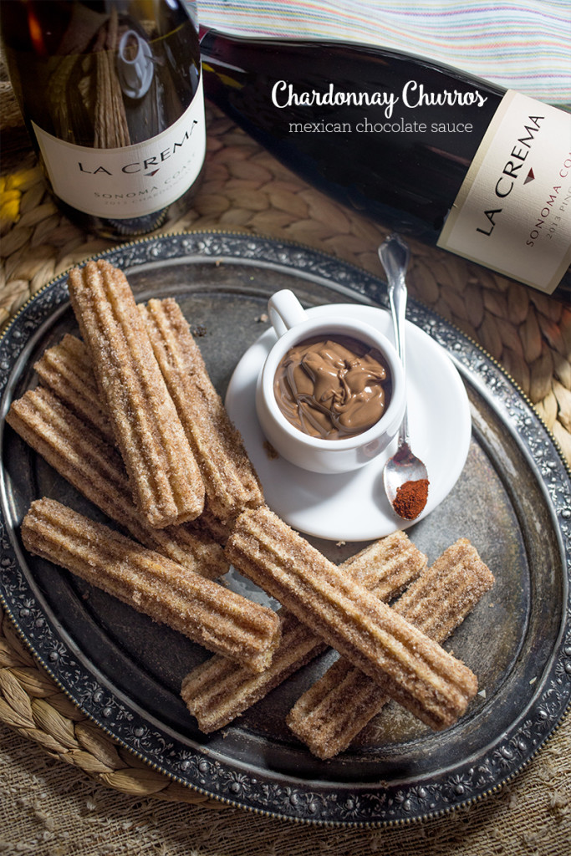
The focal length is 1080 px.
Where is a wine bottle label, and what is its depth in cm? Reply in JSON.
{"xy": [130, 168], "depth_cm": 50.3}
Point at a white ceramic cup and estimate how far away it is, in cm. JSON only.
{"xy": [295, 437], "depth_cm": 48.0}
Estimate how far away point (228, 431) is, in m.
0.512
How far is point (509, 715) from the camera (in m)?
0.515
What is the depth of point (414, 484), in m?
0.509
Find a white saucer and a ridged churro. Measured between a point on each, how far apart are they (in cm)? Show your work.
White saucer: at (364, 485), depth ≈ 51.9 cm
Ridged churro: at (137, 395), depth ≈ 50.0 cm
Gap across the image ≈ 11.4 cm
Depth gap = 51.9 - 50.0 = 1.9 cm
Straight-line distance = sqrt(gap across the image^2 + depth gap^2) = sqrt(11.4^2 + 1.9^2) = 11.6 cm
